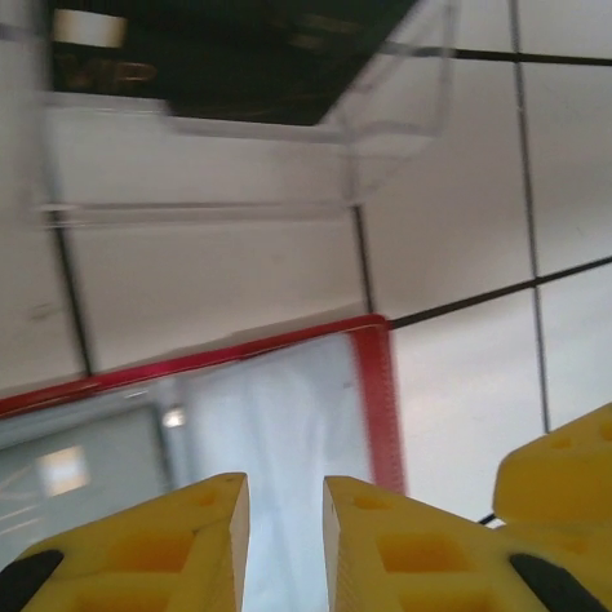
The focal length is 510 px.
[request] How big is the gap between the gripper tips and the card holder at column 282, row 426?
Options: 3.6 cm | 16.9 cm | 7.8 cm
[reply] 7.8 cm
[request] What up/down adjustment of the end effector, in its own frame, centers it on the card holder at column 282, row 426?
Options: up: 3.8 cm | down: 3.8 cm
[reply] down: 3.8 cm
